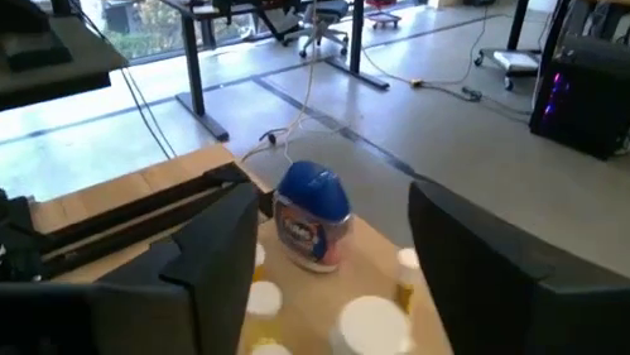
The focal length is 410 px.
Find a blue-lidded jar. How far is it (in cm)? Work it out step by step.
Position in the image: (311, 202)
Edges: (312, 162), (312, 269)
Apparent span = 269 - 162 = 107 px
Actual span ~ 9.3 cm
Depth = focal length * actual span / apparent span = 410 * 9.3 / 107 = 35.6 cm
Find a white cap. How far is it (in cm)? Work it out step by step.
Position in the image: (265, 293)
Edges: (263, 282), (263, 317)
Apparent span = 317 - 282 = 35 px
Actual span ~ 2.3 cm
Depth = focal length * actual span / apparent span = 410 * 2.3 / 35 = 26.9 cm
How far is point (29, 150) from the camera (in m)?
2.383
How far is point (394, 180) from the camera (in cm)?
213.1
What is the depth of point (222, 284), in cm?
7.2
